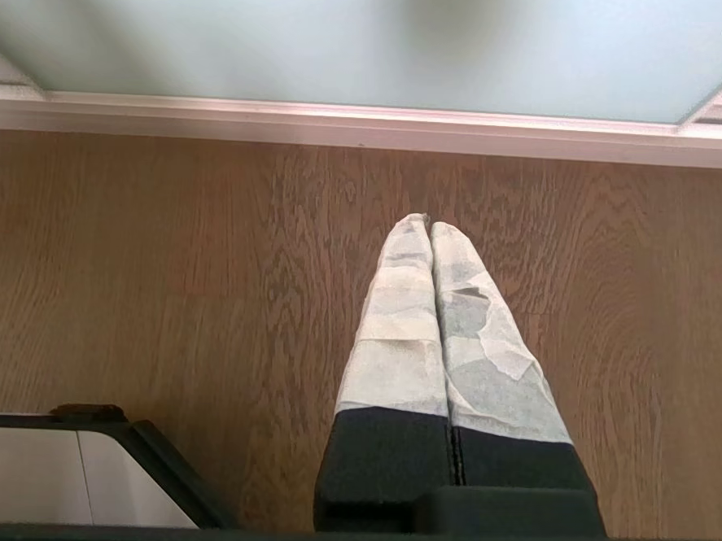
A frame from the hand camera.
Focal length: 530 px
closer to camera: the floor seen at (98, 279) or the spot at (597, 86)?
the spot at (597, 86)
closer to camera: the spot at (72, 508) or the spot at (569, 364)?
the spot at (72, 508)
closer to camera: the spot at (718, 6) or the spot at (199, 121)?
the spot at (718, 6)
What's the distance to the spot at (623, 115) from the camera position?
~62.4 cm
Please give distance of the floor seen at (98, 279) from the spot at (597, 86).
~66.2 cm
